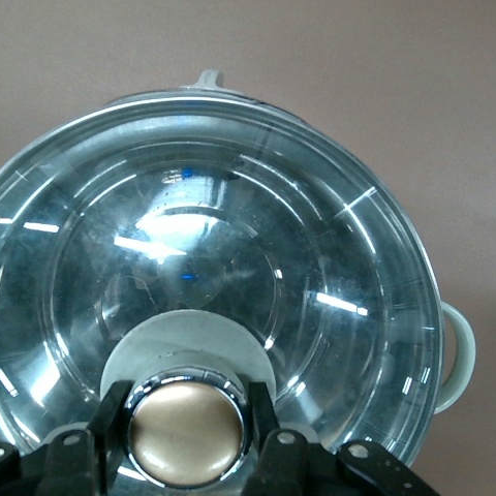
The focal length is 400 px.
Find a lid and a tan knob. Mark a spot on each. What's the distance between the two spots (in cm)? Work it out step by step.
Lid: pixel (193, 198), depth ≈ 19.9 cm
Tan knob: pixel (186, 426), depth ≈ 13.4 cm
Offset in the image plane ≈ 8.5 cm
Depth offset = 19.9 - 13.4 = 6.5 cm
Distance = √(offset in the image plane² + depth offset²) = √(8.5² + 6.5²) = 10.7 cm
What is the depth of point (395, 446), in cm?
18.9
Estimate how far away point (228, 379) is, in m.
0.14
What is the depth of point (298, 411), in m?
0.20
